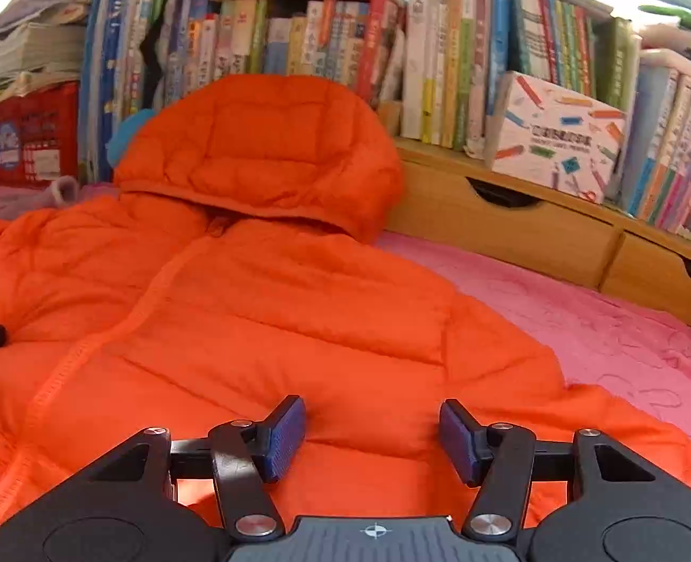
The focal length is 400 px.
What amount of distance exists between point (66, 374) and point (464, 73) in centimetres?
40.4

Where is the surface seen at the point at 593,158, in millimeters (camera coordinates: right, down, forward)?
(217, -115, 294)

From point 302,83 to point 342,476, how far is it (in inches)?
12.91

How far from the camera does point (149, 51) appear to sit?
33.8cm

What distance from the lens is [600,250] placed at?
0.323 meters

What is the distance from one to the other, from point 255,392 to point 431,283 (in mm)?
128

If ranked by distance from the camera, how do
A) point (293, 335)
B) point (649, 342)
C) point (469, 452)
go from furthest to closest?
point (649, 342) > point (293, 335) > point (469, 452)

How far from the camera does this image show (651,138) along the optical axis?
0.937ft

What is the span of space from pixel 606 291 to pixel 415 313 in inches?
9.82

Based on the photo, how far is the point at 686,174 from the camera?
280 millimetres

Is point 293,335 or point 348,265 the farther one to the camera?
point 348,265

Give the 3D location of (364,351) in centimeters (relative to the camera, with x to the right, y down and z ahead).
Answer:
(0.9, 3.4, 19.4)

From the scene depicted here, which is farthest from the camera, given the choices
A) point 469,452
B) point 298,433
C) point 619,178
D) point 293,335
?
point 619,178

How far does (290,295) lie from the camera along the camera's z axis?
0.714 ft

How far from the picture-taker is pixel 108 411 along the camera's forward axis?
0.135 m

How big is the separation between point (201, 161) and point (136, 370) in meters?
0.217

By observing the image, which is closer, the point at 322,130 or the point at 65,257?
the point at 65,257

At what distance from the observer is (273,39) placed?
1.214 feet

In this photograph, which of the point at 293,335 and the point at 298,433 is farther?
the point at 293,335

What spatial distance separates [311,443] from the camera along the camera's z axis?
141 mm

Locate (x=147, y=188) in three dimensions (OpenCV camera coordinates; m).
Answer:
(-0.154, -0.074, 0.278)

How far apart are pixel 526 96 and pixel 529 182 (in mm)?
78

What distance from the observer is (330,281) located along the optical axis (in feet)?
0.760
